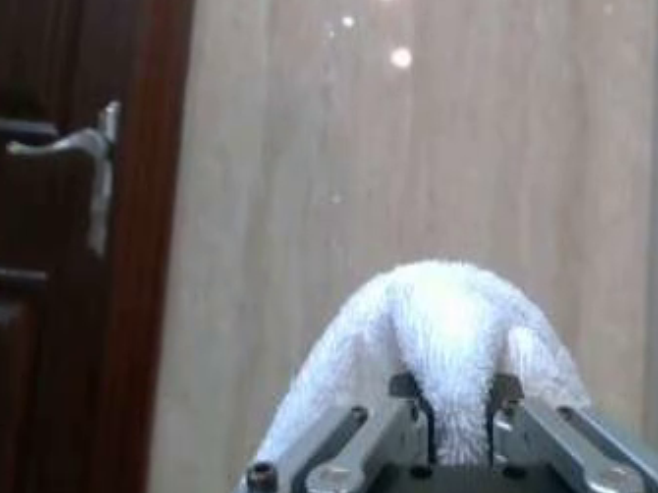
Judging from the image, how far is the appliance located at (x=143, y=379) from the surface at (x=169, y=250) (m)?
no appliance in view
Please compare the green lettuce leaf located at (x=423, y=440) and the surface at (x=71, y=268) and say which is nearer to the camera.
can't see any green lettuce leaf
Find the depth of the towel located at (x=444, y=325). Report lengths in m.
0.198
